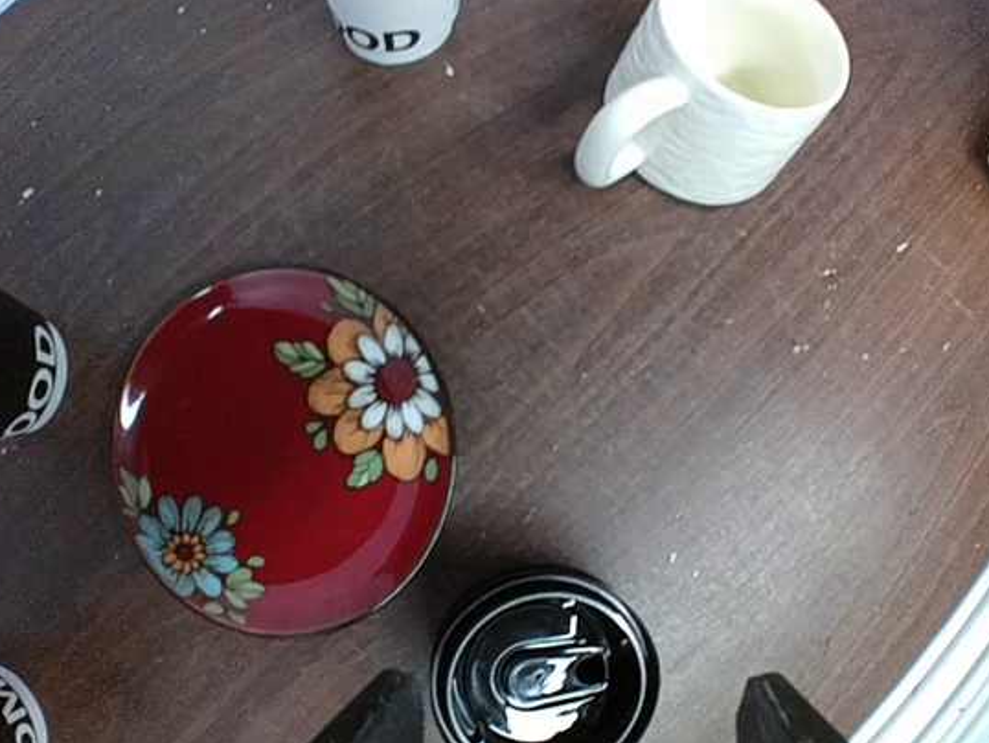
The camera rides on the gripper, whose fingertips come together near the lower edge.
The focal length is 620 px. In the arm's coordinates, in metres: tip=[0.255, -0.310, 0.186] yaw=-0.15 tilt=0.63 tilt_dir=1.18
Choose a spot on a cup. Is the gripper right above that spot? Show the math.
Cup: pixel (732, 68)
Going straight down, the gripper lands at: (520, 592)
Offset right in the image ≈ 0.104 m
Offset up in the image ≈ 0.250 m
Image right, in the arm's axes = (cos(yaw), sin(yaw)) = (cos(-0.15), sin(-0.15)) = (0.989, -0.149)
Image up, in the arm's axes = (-sin(yaw), cos(yaw)) = (0.149, 0.989)
Move = offset right × image right + offset up × image up = 0.104 × (0.989, -0.149) + 0.250 × (0.149, 0.989) = (0.140, 0.232) m
Goal = tip + move = (0.255, -0.310) + (0.140, 0.232) = (0.395, -0.078) m
Distance to move = √(0.140² + 0.232²) = 0.271 m
Lined up (within 0.02 m)? 0.271 ≥ 0.02, so no
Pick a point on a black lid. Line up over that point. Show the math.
Black lid: pixel (545, 662)
Going straight down, the gripper lands at: (520, 592)
Offset right in the image ≈ 0.011 m
Offset up in the image ≈ -0.032 m
Image right, in the arm's axes = (cos(yaw), sin(yaw)) = (cos(-0.15), sin(-0.15)) = (0.989, -0.149)
Image up, in the arm's axes = (-sin(yaw), cos(yaw)) = (0.149, 0.989)
Move = offset right × image right + offset up × image up = 0.011 × (0.989, -0.149) + (-0.032) × (0.149, 0.989) = (0.006, -0.033) m
Goal = tip + move = (0.255, -0.310) + (0.006, -0.033) = (0.261, -0.343) m
Distance to move = √(0.006² + (-0.033)²) = 0.034 m
Lined up before moving (within 0.02 m)? 0.034 ≥ 0.02, so no
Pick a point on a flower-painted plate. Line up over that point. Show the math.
Flower-painted plate: pixel (284, 433)
Going straight down, the gripper lands at: (520, 592)
Offset right in the image ≈ -0.102 m
Offset up in the image ≈ 0.059 m
Image right, in the arm's axes = (cos(yaw), sin(yaw)) = (cos(-0.15), sin(-0.15)) = (0.989, -0.149)
Image up, in the arm's axes = (-sin(yaw), cos(yaw)) = (0.149, 0.989)
Move = offset right × image right + offset up × image up = -0.102 × (0.989, -0.149) + 0.059 × (0.149, 0.989) = (-0.092, 0.074) m
Goal = tip + move = (0.255, -0.310) + (-0.092, 0.074) = (0.163, -0.236) m
Distance to move = √((-0.092)² + 0.074²) = 0.118 m
Lined up before moving (within 0.02 m)? 0.118 ≥ 0.02, so no
